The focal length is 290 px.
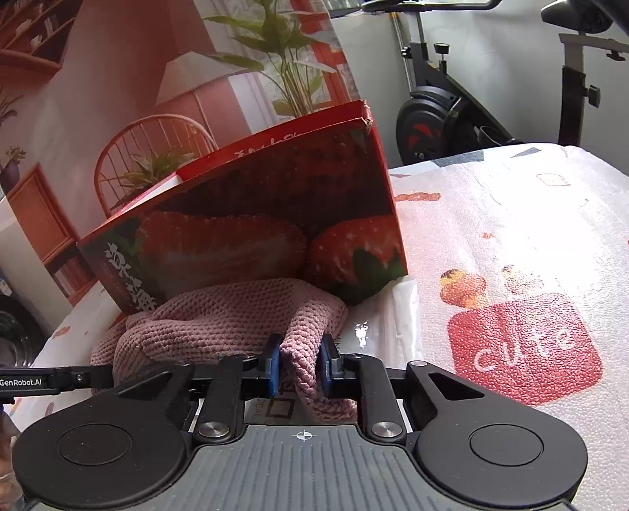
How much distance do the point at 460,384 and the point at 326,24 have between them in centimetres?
105.2

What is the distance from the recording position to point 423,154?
1050 mm

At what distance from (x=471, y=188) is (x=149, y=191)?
428 millimetres

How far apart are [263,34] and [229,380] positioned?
3.178 feet

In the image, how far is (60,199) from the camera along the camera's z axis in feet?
2.262

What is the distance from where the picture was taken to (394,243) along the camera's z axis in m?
0.182

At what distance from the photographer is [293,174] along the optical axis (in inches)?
6.55

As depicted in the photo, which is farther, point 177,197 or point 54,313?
point 54,313

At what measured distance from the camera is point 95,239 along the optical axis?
23.7cm

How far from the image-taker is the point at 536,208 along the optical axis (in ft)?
0.740

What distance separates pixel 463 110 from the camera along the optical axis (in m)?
0.732

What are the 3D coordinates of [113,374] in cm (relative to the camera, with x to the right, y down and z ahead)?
(-14.4, 7.7, 18.5)

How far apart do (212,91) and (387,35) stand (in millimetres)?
958

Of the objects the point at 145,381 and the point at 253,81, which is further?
the point at 253,81

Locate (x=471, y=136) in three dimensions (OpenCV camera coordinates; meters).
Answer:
(0.576, -0.465, 0.787)

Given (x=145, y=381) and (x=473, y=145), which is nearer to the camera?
(x=145, y=381)

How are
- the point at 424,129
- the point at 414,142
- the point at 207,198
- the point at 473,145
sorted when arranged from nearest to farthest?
the point at 207,198, the point at 473,145, the point at 424,129, the point at 414,142

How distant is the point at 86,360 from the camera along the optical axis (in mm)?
308

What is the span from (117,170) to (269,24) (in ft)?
2.134

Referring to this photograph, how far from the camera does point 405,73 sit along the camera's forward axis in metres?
1.120

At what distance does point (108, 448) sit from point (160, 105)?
36.06 inches

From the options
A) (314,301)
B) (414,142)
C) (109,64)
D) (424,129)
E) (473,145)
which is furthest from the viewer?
(414,142)

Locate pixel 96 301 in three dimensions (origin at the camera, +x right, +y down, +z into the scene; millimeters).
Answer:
(-395, 51, 471)
